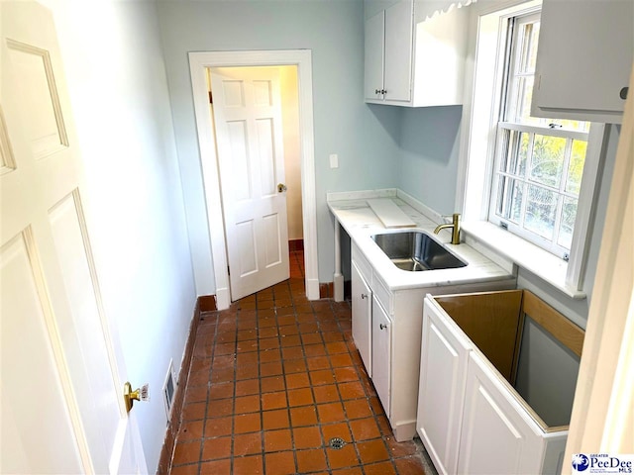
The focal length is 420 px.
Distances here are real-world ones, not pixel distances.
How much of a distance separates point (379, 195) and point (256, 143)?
3.74 ft

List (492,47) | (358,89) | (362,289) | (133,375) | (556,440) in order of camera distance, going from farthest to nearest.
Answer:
(358,89)
(362,289)
(492,47)
(133,375)
(556,440)

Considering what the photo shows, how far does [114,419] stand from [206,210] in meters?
2.42

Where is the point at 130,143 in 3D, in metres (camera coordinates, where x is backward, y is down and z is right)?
(-2.04, -0.45, -0.90)

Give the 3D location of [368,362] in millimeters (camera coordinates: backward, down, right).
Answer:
(-2580, 767, 312)

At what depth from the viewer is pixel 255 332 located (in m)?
3.28

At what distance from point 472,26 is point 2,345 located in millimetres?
2330

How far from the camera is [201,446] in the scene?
87.7 inches

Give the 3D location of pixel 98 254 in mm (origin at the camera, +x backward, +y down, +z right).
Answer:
(-1096, 45, -568)

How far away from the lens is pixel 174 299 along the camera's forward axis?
8.97 ft

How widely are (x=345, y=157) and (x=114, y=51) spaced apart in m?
1.91

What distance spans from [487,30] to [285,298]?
2606 mm

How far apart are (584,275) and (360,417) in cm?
142

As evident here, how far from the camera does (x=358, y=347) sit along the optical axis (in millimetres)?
2895

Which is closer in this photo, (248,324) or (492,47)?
(492,47)

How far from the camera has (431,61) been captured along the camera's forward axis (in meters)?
2.23

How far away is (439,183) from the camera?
271cm

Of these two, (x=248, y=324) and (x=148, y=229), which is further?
(x=248, y=324)

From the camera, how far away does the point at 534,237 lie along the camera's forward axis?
201 cm

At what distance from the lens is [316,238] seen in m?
3.59

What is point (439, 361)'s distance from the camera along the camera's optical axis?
1.78m

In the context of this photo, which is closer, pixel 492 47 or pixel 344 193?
pixel 492 47

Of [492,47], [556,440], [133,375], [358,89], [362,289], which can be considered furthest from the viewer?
[358,89]
